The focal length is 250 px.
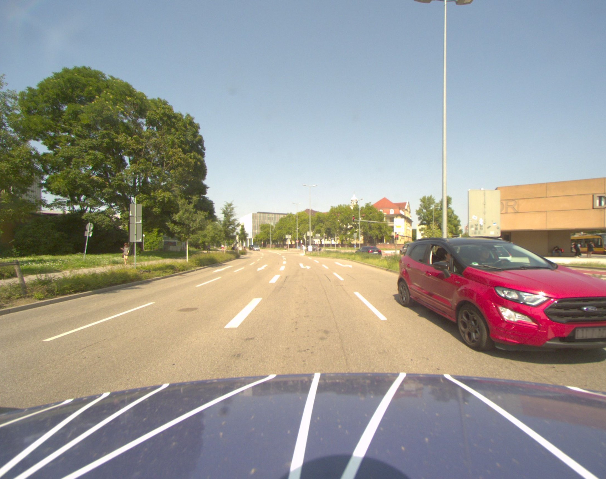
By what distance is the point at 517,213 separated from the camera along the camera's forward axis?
25.1 m

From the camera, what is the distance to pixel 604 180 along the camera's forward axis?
21.8m

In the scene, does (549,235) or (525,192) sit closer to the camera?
(525,192)

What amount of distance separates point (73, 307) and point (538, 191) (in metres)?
35.5

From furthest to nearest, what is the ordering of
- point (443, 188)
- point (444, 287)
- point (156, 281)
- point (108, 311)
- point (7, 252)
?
point (7, 252)
point (156, 281)
point (443, 188)
point (108, 311)
point (444, 287)

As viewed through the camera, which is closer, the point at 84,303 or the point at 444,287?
the point at 444,287

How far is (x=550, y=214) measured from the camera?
23729 millimetres

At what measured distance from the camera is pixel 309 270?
1628 cm

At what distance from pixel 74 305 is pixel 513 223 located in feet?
112

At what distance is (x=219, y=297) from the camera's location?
867cm

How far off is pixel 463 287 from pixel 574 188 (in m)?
31.2

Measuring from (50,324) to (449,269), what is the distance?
9314mm

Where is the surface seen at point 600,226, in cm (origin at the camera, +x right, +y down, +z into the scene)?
(2784, -125, 2192)

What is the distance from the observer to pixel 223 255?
2589 cm

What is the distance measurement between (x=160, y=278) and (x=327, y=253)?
72.9 feet

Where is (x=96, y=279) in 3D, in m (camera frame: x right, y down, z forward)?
(-8.24, 1.63, 10.61)

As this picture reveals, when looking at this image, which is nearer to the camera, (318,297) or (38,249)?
(318,297)

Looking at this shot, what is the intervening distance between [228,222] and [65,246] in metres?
17.2

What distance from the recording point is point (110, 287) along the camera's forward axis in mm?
10677

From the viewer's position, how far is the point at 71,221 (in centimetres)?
3184

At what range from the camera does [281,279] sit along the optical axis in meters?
12.7

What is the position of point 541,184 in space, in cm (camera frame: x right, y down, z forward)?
(2410, -553, 2416)

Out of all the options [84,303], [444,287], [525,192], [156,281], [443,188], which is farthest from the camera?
[525,192]
